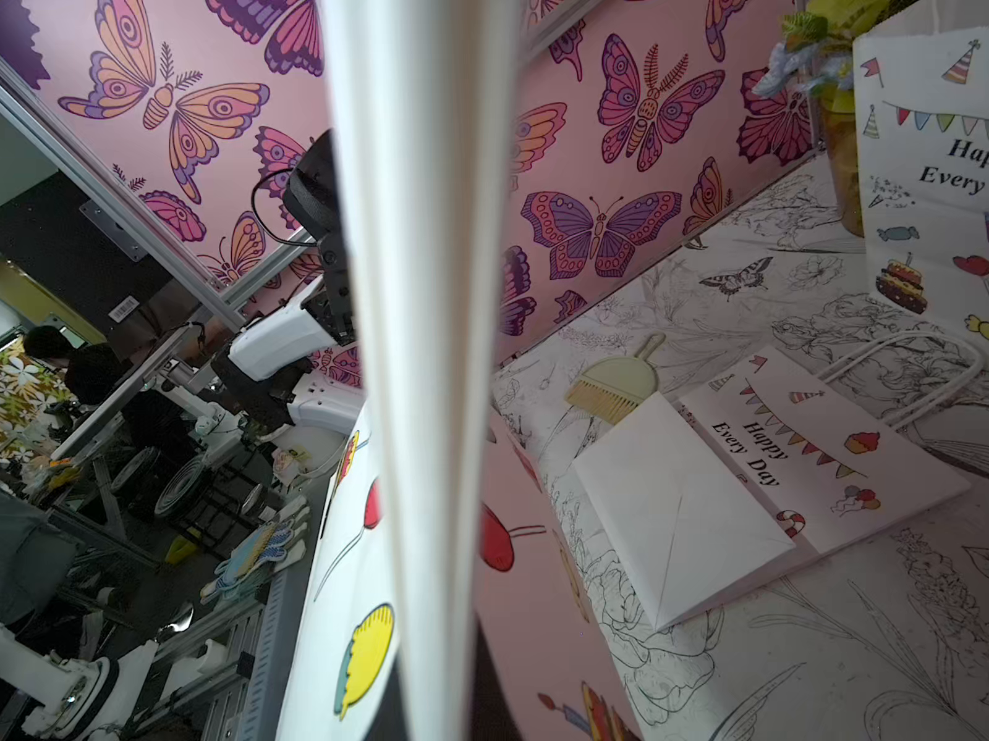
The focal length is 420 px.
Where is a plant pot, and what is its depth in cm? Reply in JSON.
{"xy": [836, 121], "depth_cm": 47.3}
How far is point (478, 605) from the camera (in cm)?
8.2
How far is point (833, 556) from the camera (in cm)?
35.4
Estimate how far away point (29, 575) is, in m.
1.941
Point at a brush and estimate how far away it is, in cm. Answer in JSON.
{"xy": [617, 381], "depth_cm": 61.2}
